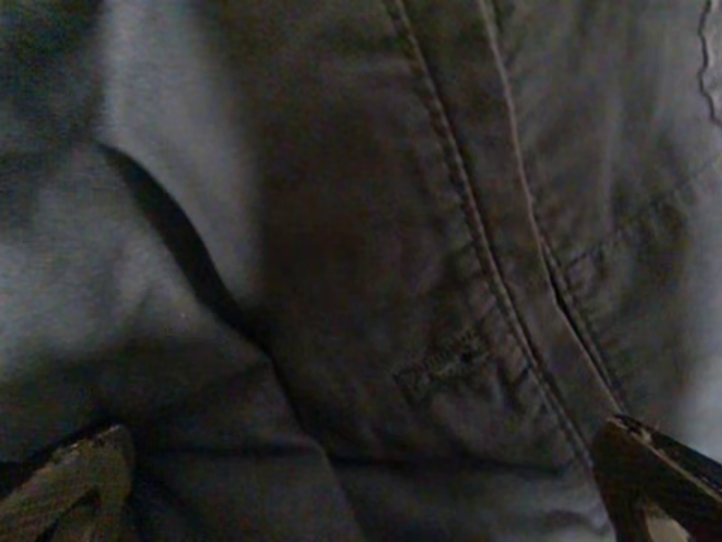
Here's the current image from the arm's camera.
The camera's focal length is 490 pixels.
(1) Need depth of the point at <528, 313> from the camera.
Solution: Somewhere near 12.8 centimetres.
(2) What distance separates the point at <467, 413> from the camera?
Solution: I'd say 12.2 centimetres.
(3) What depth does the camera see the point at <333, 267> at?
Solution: Close to 11.6 centimetres.
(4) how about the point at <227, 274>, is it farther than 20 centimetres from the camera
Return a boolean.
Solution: False
